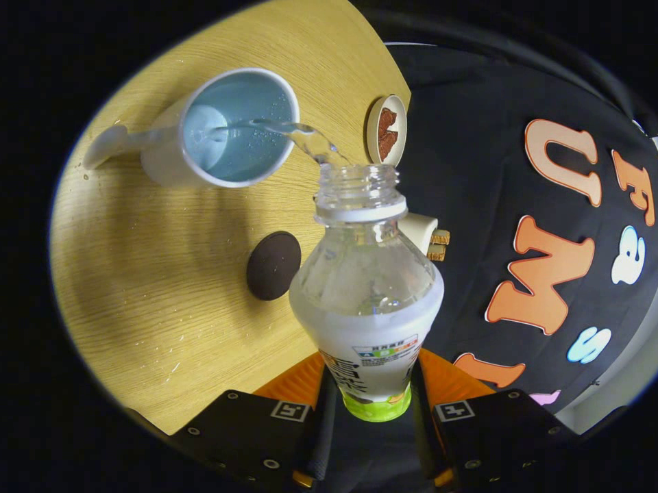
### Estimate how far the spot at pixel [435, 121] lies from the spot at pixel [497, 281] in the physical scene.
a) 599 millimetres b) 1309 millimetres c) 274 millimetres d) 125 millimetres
a)

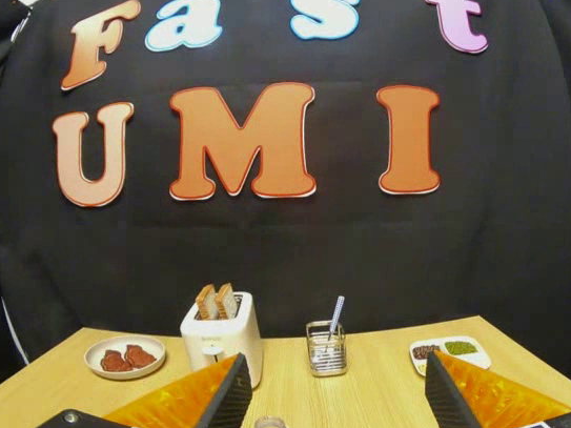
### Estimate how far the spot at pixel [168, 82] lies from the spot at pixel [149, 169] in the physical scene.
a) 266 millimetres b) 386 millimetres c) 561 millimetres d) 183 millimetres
a)

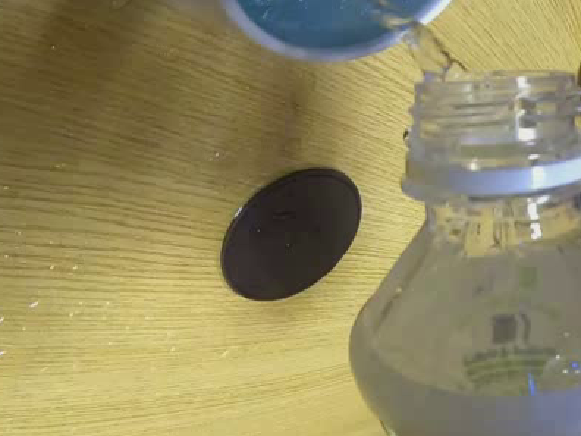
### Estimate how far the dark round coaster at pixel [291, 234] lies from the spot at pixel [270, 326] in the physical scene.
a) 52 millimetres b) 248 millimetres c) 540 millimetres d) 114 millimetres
d)

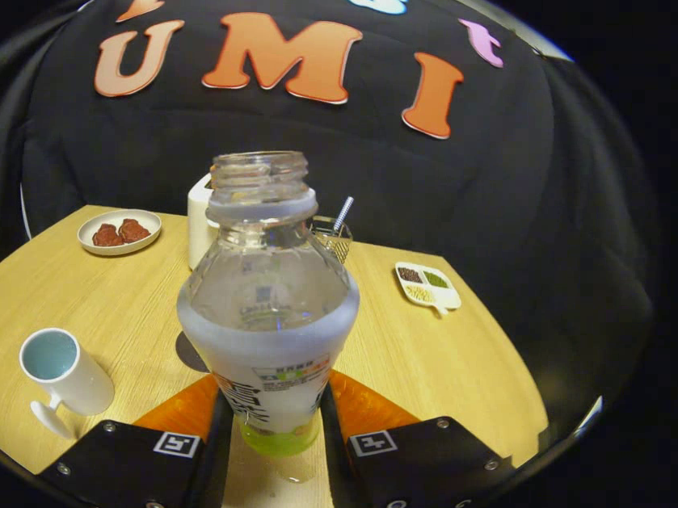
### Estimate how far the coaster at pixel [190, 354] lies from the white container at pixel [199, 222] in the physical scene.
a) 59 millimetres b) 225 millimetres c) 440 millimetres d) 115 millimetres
b)

